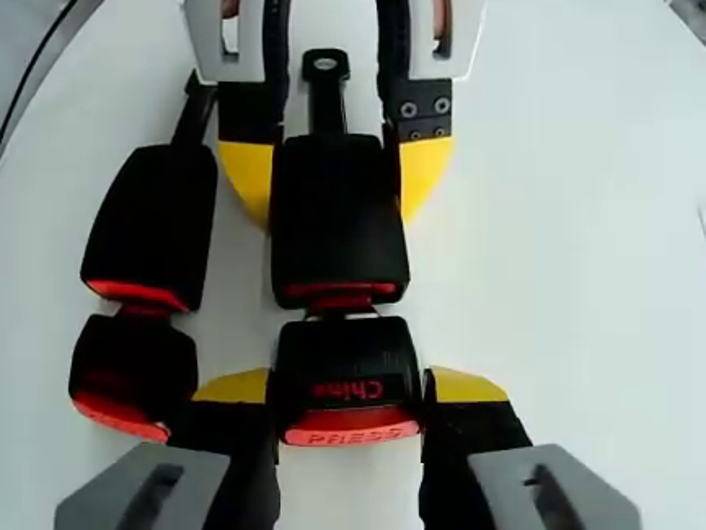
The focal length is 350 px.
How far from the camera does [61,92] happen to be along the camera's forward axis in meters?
0.175

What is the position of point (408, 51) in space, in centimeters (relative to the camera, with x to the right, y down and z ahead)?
(1.8, -6.6, 9.2)

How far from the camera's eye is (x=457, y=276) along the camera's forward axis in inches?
6.30

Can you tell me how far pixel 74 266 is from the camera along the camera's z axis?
138 millimetres

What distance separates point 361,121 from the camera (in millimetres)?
183

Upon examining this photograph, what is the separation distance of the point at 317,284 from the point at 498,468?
0.083 m

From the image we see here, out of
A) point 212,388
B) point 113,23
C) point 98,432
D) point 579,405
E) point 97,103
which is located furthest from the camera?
point 113,23

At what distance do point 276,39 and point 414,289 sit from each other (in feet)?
0.382

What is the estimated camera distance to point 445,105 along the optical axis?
110 mm

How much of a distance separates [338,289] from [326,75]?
12.0 centimetres

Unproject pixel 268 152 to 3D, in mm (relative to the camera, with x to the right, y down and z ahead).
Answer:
(-30, -40, 116)

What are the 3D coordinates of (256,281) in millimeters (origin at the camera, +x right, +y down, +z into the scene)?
(-42, 8, 148)

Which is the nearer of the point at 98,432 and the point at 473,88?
the point at 98,432

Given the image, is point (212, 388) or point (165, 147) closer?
point (212, 388)

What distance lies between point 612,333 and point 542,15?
32.0 cm

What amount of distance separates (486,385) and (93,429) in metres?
0.166

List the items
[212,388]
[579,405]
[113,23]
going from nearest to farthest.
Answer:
1. [212,388]
2. [579,405]
3. [113,23]

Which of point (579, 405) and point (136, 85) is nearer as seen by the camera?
point (579, 405)

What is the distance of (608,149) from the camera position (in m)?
0.209

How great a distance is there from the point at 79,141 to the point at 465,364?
260 mm

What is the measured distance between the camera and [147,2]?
21.9 cm

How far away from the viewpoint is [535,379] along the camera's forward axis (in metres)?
0.147

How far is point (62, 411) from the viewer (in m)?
0.113
